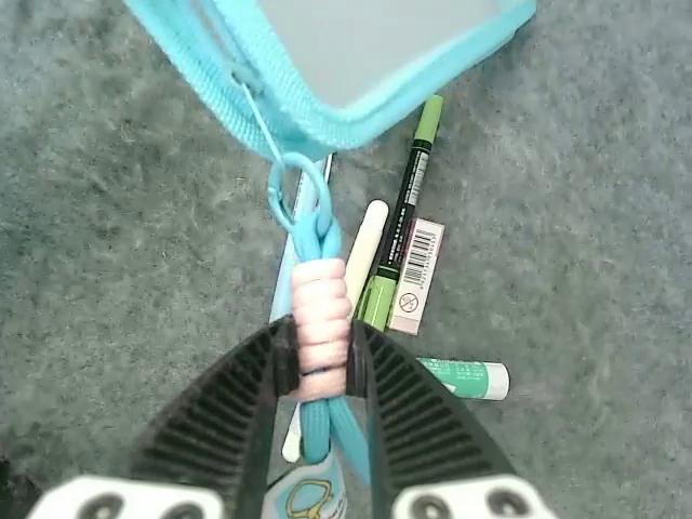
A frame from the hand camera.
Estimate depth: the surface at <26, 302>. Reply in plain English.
The surface at <26, 302> is at a depth of 23.5cm.

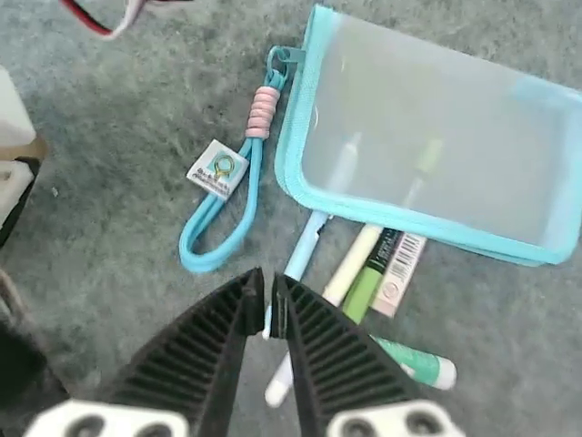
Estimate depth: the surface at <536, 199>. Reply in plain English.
The surface at <536, 199> is at a depth of 30.3cm.

